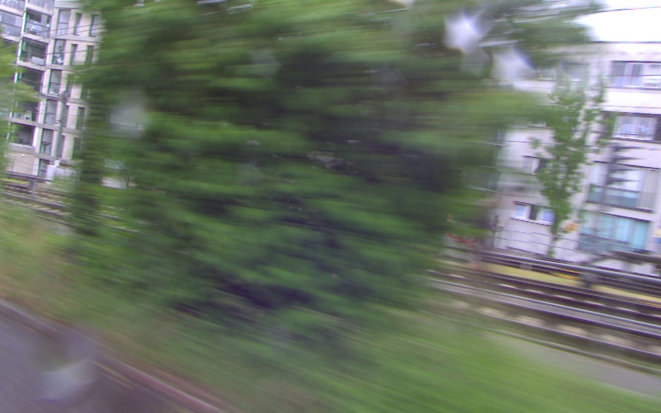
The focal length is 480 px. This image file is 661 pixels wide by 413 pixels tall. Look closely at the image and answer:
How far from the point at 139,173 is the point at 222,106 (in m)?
1.02

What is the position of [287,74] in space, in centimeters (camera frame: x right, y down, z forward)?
(-29, -86, 325)

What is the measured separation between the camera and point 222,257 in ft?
12.3

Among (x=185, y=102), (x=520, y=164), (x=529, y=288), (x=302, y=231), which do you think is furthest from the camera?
(x=529, y=288)

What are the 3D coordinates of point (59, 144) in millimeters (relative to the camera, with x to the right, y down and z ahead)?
(-24580, -5371, 44316)

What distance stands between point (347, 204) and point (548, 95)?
1.56 m

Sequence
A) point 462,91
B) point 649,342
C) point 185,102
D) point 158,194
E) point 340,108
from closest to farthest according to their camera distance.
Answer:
point 462,91 → point 340,108 → point 185,102 → point 158,194 → point 649,342

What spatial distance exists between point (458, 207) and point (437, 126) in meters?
0.93

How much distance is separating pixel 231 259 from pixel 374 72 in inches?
65.7

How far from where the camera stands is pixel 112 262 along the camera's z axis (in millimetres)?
5264

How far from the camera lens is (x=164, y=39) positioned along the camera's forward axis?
11.7 feet

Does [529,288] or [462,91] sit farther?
[529,288]

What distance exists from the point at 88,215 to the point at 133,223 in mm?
1859

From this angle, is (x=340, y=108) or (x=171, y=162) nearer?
(x=340, y=108)

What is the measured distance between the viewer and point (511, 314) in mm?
8368

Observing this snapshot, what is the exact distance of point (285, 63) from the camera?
3.04m

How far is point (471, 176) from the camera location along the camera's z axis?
350 cm

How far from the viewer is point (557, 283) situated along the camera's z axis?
41.0 feet

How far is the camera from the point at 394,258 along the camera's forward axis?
339 cm

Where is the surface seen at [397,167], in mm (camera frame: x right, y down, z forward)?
(543, -305, 3860)

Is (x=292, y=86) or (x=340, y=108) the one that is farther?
(x=292, y=86)

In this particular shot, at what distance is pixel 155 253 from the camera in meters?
4.83

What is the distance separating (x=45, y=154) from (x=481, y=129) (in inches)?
2187
